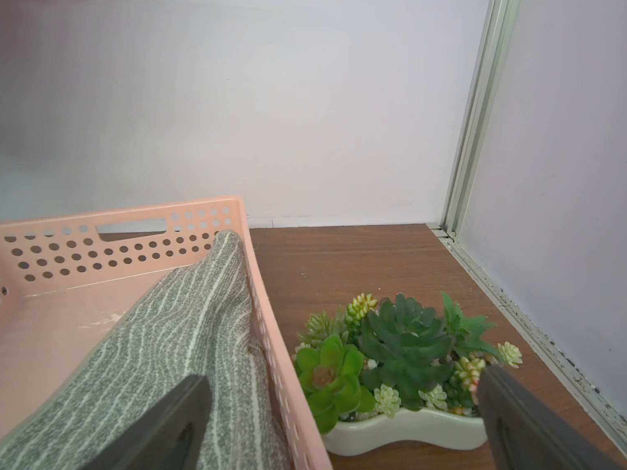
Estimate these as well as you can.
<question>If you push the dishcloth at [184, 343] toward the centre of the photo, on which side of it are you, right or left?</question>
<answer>left</answer>
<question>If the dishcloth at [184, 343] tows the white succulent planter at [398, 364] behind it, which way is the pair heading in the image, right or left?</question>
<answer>left</answer>
